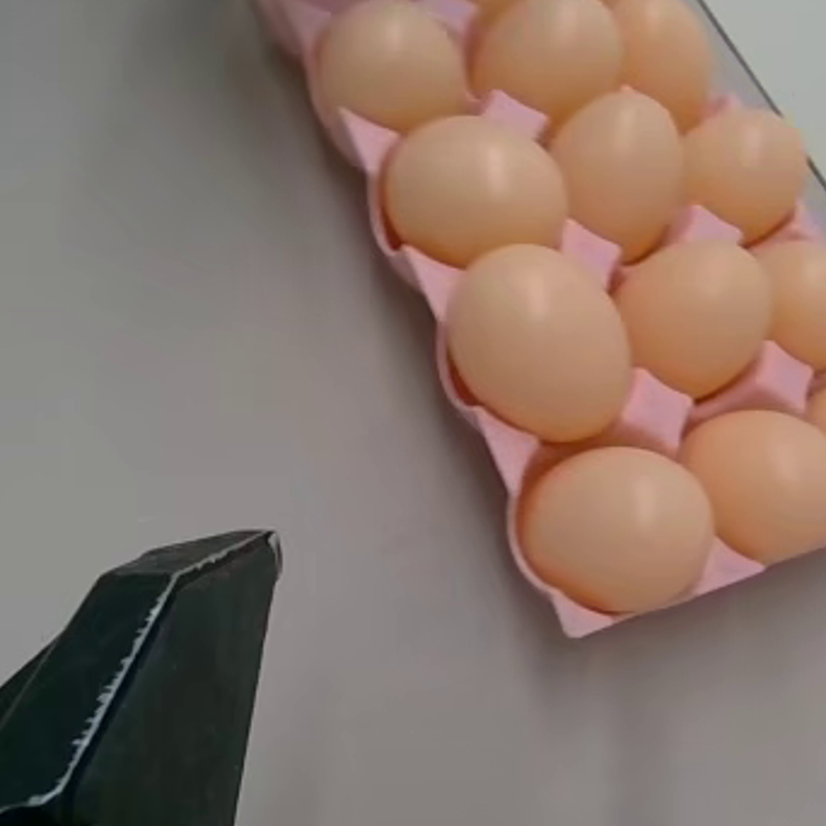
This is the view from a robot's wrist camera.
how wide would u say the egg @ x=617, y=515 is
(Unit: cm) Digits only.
4.4
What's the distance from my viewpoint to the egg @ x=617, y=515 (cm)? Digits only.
21.3
